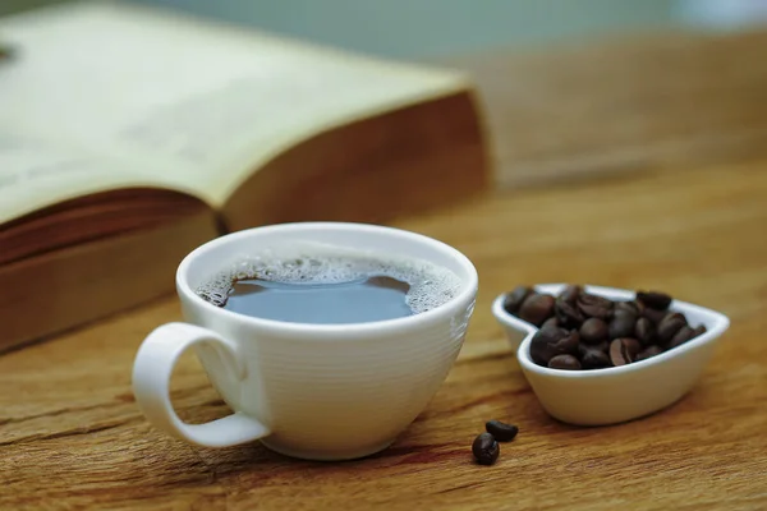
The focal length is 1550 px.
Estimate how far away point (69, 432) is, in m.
0.501
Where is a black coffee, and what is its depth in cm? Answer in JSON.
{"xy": [330, 285], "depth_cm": 49.8}
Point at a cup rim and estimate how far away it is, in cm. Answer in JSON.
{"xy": [333, 328], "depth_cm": 44.4}
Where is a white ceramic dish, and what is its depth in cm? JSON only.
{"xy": [615, 381], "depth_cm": 49.0}
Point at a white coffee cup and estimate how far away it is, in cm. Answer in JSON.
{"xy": [307, 358], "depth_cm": 44.7}
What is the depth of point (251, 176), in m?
0.626
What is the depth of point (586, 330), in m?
0.506
